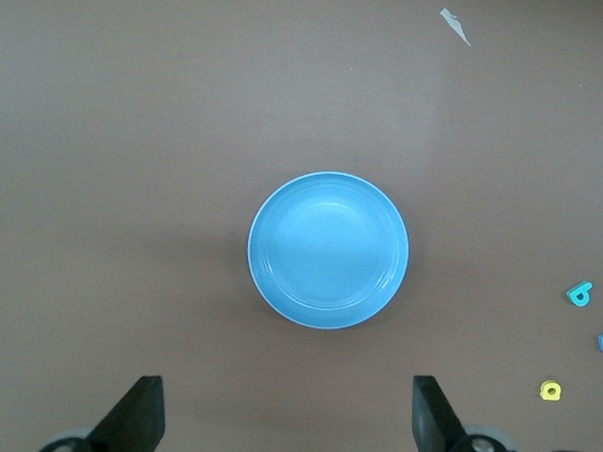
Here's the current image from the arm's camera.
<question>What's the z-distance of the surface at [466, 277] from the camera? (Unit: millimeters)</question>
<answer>545 millimeters.</answer>
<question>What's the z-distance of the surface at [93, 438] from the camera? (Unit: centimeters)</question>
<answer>11.7 centimeters.</answer>
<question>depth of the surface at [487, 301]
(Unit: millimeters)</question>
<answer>549 millimeters.</answer>
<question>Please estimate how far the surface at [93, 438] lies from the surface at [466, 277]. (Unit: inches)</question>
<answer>20.0 inches.</answer>
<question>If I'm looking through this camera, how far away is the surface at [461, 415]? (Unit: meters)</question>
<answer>0.573 meters.</answer>
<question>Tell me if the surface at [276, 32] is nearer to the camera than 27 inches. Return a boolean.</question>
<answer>True</answer>
